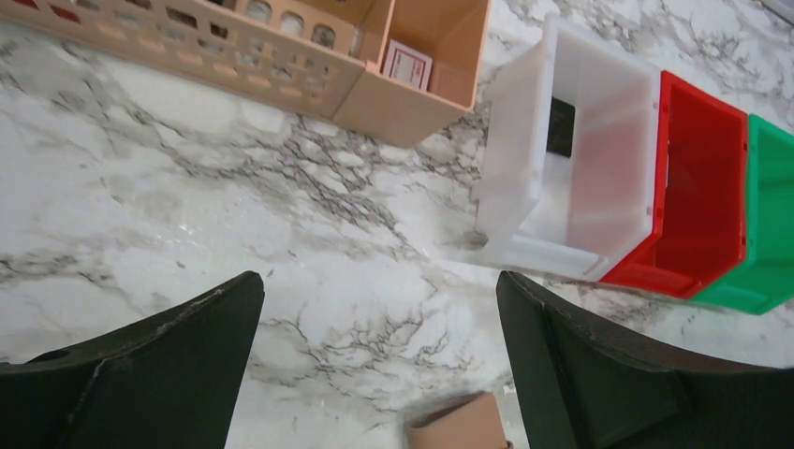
Input: Where does the white bin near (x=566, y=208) sit, left or right, with respect to the gripper?
A. left B. right
Output: B
Input: Question for the scene: gripper goes 30 centimeters ahead in its facing direction — is the white bin still beyond it?
A. No B. Yes
Output: A
